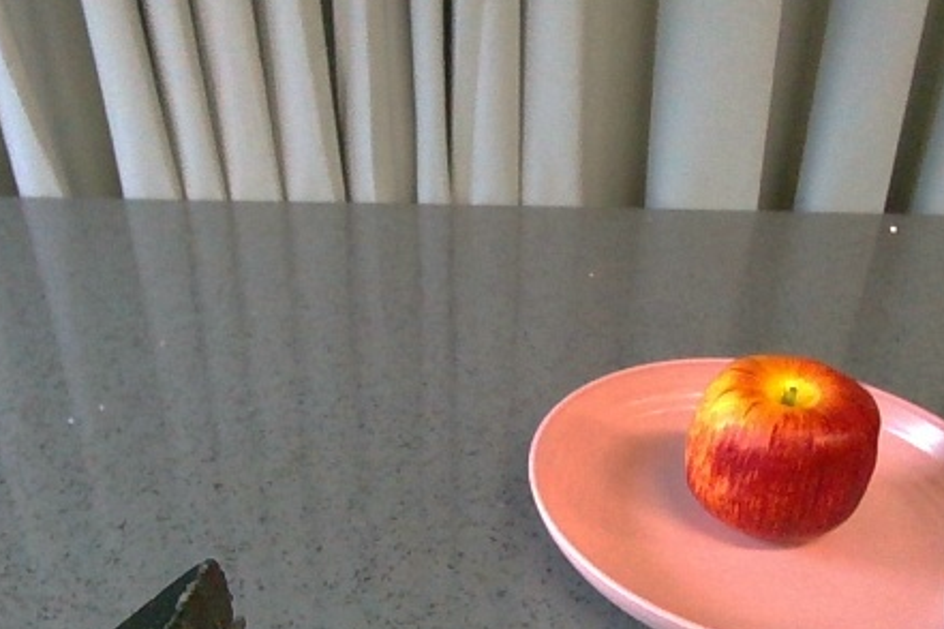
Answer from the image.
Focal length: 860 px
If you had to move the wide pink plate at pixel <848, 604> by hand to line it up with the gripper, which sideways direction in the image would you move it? left
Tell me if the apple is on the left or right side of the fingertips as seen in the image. right
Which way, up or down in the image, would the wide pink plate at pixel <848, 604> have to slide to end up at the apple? up
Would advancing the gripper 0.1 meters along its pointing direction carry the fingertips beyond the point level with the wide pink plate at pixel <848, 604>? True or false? false
